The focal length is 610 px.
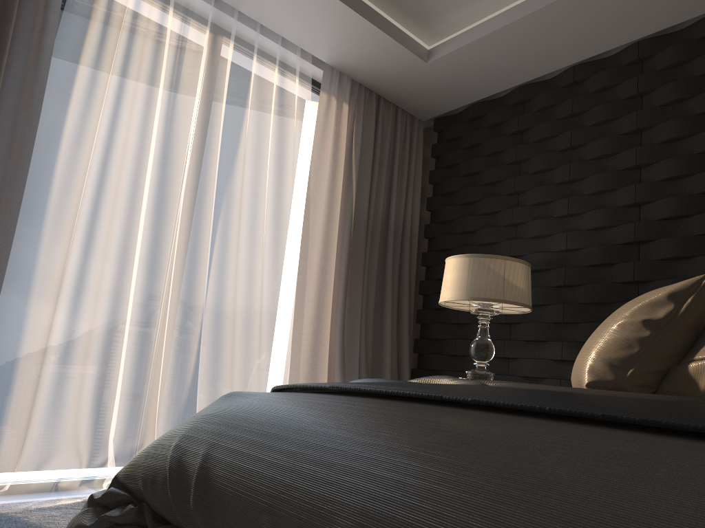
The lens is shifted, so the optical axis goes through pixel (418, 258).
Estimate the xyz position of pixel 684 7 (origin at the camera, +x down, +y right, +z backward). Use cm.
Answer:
(-121, 128, -292)

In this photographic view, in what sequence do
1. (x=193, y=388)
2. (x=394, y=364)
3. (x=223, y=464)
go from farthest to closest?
(x=394, y=364) > (x=193, y=388) > (x=223, y=464)

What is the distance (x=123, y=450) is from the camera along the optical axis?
2745 mm

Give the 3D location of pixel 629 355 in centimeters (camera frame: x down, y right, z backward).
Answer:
(28, 59, -170)

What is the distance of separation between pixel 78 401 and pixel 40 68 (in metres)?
1.41

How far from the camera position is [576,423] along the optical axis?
0.87 m

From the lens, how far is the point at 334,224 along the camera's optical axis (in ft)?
12.1

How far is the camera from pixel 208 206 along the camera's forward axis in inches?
121

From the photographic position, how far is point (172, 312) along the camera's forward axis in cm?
299

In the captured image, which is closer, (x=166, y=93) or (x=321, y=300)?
(x=166, y=93)

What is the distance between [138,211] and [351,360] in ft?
4.95

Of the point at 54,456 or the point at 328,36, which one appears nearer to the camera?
the point at 54,456

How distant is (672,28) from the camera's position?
3.17m

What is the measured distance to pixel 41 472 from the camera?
8.17 feet

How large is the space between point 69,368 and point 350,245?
5.45ft

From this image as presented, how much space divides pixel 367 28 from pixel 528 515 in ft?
10.3

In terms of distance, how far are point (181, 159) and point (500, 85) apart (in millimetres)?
1994

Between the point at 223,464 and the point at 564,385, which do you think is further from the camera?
the point at 564,385

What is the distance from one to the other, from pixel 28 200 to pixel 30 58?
575 mm

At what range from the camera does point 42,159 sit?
253cm

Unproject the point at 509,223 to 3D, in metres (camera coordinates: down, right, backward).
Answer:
(-0.21, 0.54, -3.65)

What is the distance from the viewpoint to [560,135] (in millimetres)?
3506

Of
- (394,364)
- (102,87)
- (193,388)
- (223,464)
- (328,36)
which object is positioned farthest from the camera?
(394,364)
